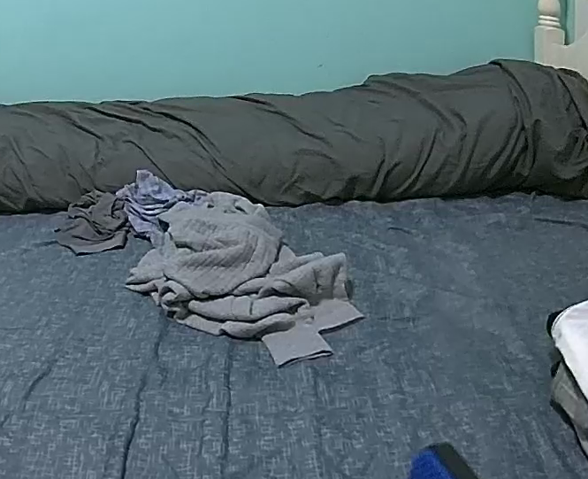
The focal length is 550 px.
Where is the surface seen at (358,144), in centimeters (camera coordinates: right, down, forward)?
(13.8, -19.7, 112.5)

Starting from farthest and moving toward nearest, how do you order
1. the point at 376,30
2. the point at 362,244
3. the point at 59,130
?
the point at 376,30, the point at 59,130, the point at 362,244

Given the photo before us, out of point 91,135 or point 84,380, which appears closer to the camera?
point 84,380

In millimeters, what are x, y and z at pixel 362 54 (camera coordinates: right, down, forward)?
(186, -468, 1325)

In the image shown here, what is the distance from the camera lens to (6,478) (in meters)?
0.48

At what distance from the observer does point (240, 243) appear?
2.808ft

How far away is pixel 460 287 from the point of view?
86.1 centimetres

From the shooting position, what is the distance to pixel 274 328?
75.1 centimetres

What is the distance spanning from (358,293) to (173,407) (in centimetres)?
36.0

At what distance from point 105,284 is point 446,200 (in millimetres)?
723

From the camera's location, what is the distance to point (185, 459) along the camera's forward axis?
1.759 ft

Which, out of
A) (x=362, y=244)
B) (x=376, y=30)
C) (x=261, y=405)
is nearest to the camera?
(x=261, y=405)

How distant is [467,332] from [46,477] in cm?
59.0

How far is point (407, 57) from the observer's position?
1.33 m

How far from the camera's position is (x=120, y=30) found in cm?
125.3

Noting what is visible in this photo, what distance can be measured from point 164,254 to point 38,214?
1.343ft

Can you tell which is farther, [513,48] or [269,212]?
[513,48]

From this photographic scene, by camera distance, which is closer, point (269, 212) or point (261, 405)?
point (261, 405)

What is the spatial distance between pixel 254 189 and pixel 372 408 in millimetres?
605

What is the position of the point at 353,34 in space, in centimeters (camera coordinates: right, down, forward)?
(16.5, -51.6, 130.4)

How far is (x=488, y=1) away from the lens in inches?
50.48

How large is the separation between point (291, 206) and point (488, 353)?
54.6 centimetres

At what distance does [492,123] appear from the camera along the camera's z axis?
1.11m
